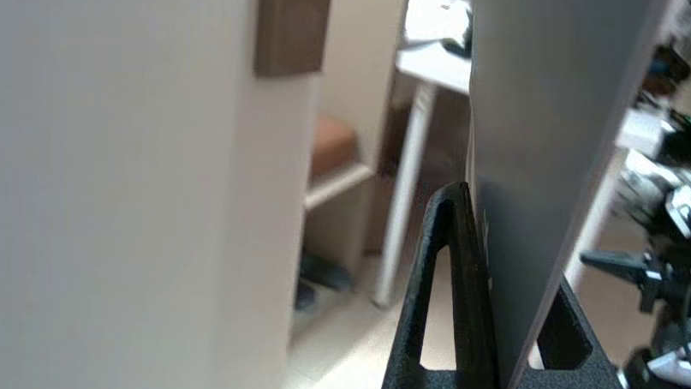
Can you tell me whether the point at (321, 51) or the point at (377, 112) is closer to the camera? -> point at (321, 51)
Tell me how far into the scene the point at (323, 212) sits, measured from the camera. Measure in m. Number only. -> 1.56
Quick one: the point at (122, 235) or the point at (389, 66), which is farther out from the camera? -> point at (389, 66)
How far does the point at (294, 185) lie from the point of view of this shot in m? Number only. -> 0.65
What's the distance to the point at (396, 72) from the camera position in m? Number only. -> 1.31
